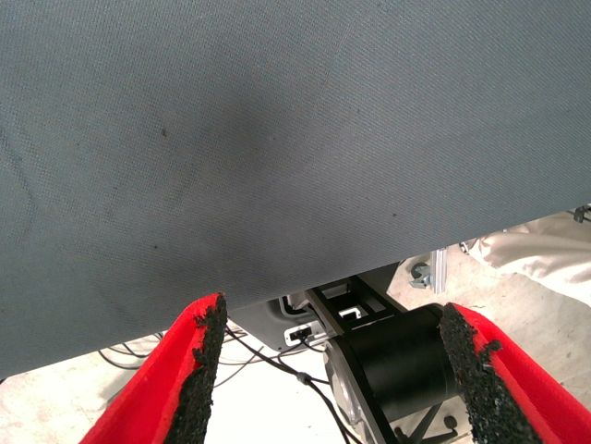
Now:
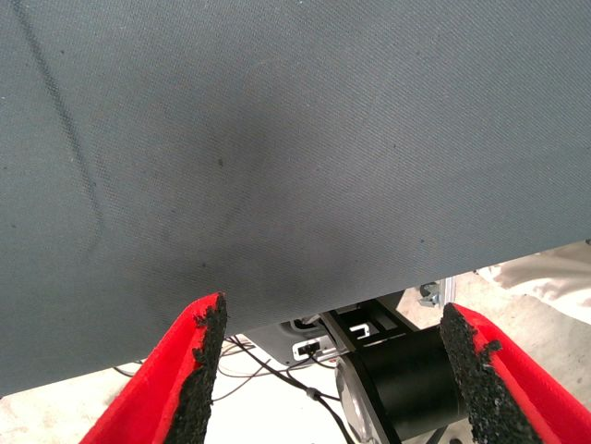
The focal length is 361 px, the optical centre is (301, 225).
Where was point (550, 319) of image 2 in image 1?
[540, 296]
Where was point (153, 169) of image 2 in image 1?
[87, 141]
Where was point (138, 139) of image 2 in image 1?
[66, 106]
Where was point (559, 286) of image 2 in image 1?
[547, 263]
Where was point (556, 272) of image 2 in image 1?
[544, 250]
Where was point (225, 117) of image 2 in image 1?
[165, 81]
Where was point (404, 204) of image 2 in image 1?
[373, 175]
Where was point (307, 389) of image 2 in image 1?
[298, 374]
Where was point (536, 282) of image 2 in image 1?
[525, 260]
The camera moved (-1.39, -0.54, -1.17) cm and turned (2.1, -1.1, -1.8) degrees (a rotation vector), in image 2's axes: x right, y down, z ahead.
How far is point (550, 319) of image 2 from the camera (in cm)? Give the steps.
In image 1: (540, 296)
Lens distortion: small
Without the rotation = (540, 296) rotated by (-2.1, 1.1, 1.8) degrees = (550, 319)
Parallax in x = 550 - 550 = 0 px, too small to triangulate
Estimated depth ≈ 164.3 cm
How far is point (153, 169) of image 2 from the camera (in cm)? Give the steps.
In image 1: (87, 141)
Lens distortion: small
Without the rotation = (87, 141) rotated by (-2.1, 1.1, 1.8) degrees = (100, 149)
Parallax in x = 100 - 153 = -53 px
Pixels from centre = 100 - 301 = -201 px
Depth = (focal length · move right - pixels from centre · move ahead) / parallax = (361 · (-1.39) - (-201) · (-1.17)) / (-53) = (-501.79 - 235.17) / (-53) = -736.96 / (-53) = 13.9 cm
